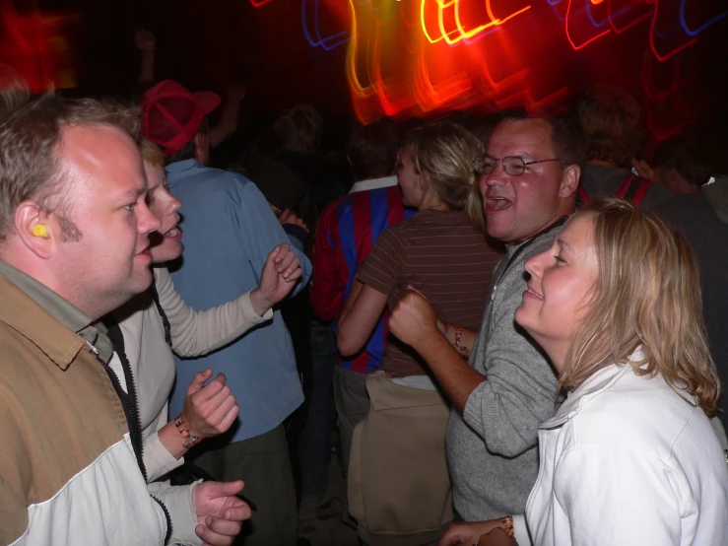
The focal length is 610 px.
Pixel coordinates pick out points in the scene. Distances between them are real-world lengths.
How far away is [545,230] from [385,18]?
12.3 metres

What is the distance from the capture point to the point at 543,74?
41.2ft

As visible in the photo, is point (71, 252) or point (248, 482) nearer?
point (71, 252)

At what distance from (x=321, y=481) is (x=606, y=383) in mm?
3166

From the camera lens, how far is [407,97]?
14.0 metres

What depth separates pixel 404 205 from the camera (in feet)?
11.1

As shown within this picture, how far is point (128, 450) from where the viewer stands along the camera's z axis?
142 centimetres

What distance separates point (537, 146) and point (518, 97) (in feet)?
37.0

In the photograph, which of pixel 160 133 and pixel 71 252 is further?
pixel 160 133

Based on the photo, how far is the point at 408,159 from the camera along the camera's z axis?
309 cm

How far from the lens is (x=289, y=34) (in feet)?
40.7

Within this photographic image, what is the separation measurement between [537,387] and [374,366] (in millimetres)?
1612

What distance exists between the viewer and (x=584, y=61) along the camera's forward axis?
39.8 ft

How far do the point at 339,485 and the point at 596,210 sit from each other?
11.2 feet

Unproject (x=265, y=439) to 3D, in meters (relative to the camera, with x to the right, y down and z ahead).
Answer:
(-0.46, 0.78, 2.88)

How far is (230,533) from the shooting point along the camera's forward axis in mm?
1858

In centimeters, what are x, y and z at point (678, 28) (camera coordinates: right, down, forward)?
(592, -461, 1150)

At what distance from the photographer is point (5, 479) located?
1.09m

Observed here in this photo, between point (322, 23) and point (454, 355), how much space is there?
12.0m

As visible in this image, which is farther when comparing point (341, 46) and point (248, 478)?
point (341, 46)

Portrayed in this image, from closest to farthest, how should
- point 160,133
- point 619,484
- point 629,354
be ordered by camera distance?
point 619,484 < point 629,354 < point 160,133

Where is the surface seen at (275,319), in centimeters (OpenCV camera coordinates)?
(-43, 23, 297)

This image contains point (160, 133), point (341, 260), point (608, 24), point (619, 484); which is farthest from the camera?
point (608, 24)
